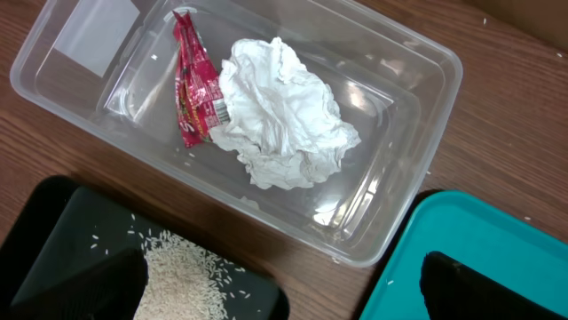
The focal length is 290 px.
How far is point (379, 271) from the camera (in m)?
0.31
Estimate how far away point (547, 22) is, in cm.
31.7
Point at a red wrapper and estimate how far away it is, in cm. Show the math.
Location: (200, 105)
Edge pixels: (176, 81), (215, 71)
Size in the image = sqrt((215 - 176)^2 + (81 - 71)^2) = 40 px
Physical size: about 4.2 cm
Distance = focal length * physical size / size in the image = 290 * 4.2 / 40 = 30.4 cm
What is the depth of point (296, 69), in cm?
31.2
